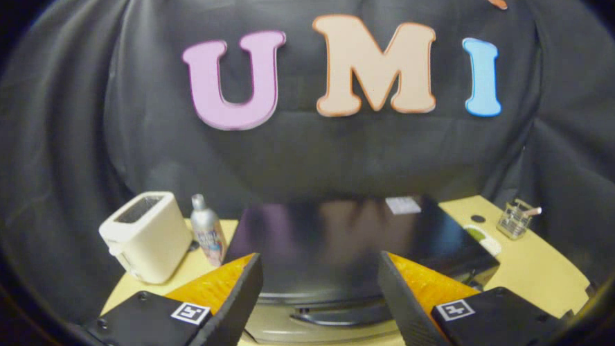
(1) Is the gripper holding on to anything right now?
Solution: No, nothing.
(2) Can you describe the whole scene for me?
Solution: A pale yellow table stands in front of black curtains decorated with big colorful letters spelling UMI. On it are a large appliance with a dark glossy top and a front handle, a white toaster and a silvery bottle on the left, and a small clear container on the right. Two orange and black gripper fingers with square black-and-white markers reach in from the bottom.
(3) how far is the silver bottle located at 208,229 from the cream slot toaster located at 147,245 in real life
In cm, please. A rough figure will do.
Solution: 14 centimetres
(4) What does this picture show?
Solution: An open gripper with orange fingers faces a pale table holding a large dark glossy appliance, a white toaster and a silvery bottle, with colorful letters on a black curtain behind.
